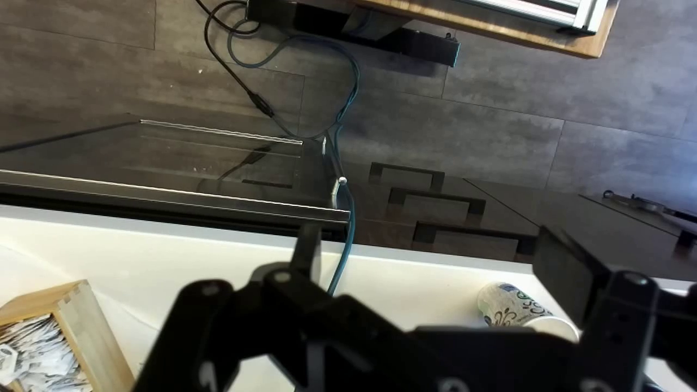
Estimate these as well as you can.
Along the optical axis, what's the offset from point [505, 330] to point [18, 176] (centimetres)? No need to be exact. Point [18, 176] is farther by 40 centimeters.
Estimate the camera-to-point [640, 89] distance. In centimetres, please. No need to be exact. Its depth is about 137 centimeters.
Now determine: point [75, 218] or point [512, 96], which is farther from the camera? It's point [512, 96].
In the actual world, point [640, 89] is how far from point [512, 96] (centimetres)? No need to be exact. Around 45 centimeters, point to point.
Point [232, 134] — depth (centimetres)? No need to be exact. Its depth is about 115 centimeters.
